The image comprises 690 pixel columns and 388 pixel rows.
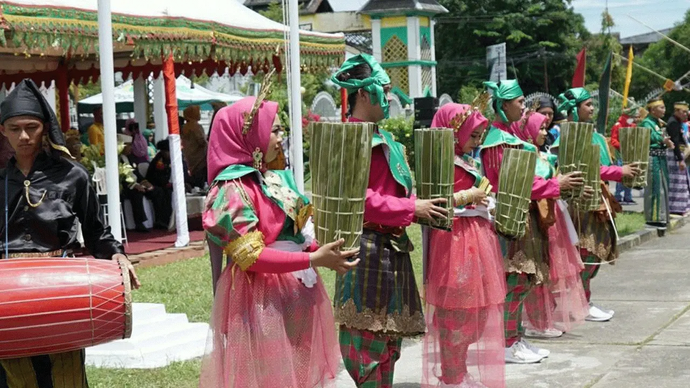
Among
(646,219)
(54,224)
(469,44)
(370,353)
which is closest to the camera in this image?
(54,224)

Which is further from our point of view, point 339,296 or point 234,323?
point 339,296

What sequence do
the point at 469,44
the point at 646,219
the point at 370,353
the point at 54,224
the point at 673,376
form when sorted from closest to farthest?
the point at 54,224, the point at 370,353, the point at 673,376, the point at 646,219, the point at 469,44

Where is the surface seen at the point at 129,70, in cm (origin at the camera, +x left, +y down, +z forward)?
(330, -190, 1584)

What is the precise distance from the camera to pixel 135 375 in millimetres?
6414

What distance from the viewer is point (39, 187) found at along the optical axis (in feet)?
13.5

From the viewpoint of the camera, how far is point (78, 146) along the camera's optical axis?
12.1m

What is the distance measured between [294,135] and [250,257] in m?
4.85

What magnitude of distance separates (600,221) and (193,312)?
338 centimetres

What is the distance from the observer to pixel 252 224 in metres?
4.11

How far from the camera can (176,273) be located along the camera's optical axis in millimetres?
10477

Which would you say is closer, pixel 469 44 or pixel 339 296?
pixel 339 296

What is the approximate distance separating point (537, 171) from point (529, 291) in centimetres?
88

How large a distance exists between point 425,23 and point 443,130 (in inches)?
1095

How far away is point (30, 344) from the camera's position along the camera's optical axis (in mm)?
3773

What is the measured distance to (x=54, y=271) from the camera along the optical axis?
3.84 metres

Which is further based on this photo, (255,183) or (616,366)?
(616,366)

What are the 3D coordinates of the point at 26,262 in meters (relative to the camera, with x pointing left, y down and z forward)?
(1.19, 0.26, 3.86)

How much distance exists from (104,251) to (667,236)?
1154cm

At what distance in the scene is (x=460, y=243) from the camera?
5895mm

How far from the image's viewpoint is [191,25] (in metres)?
11.8

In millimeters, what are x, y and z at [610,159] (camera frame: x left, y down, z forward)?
(-2177, -281, 8469)

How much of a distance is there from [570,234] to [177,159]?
18.0 ft
